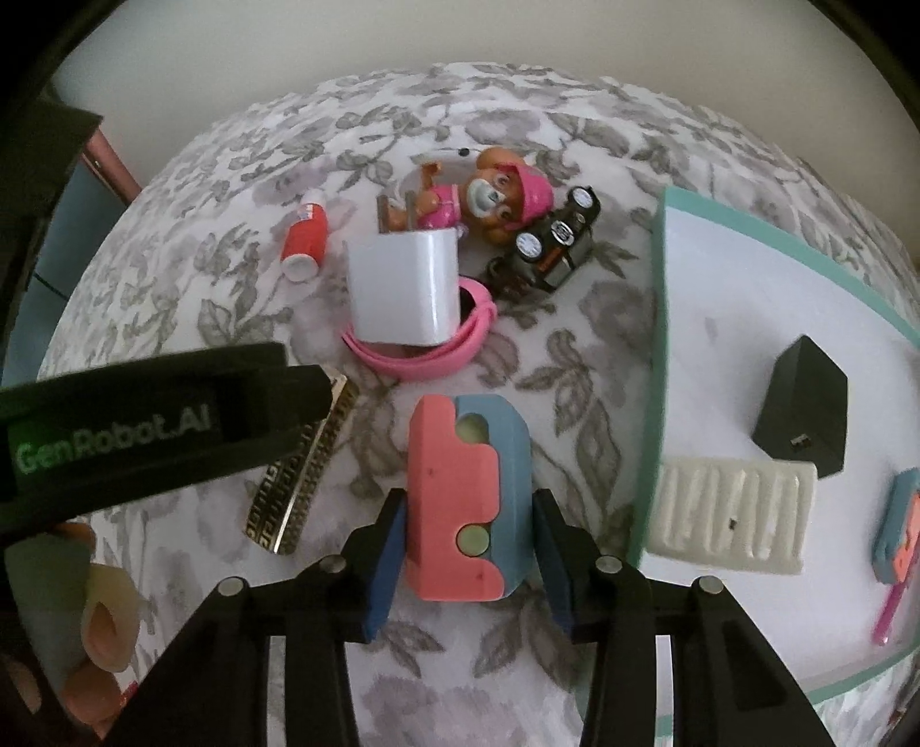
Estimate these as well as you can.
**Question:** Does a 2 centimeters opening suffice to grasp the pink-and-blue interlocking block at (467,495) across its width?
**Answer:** no

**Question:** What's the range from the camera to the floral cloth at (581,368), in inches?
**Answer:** 5.4 inches from the camera.

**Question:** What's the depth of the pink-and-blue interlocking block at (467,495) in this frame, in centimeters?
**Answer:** 10.6 centimeters, roughly.

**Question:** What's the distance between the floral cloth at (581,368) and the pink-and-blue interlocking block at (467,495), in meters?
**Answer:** Estimated: 0.071 meters.

